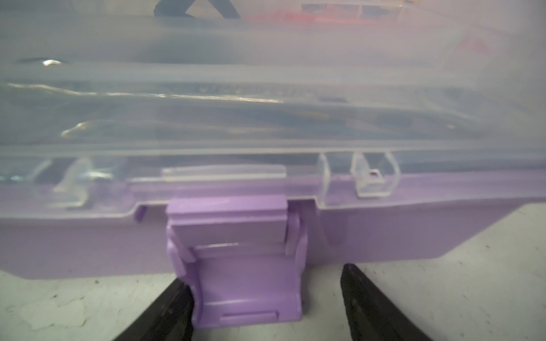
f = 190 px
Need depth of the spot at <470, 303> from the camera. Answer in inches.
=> 4.0 inches
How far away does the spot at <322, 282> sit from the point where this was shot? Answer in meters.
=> 0.106 meters
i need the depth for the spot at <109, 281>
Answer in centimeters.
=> 10.2 centimeters
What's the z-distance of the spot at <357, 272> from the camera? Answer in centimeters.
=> 8.6 centimeters
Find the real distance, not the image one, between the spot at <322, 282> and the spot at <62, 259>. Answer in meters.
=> 0.126 meters
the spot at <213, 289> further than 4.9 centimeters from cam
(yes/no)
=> yes
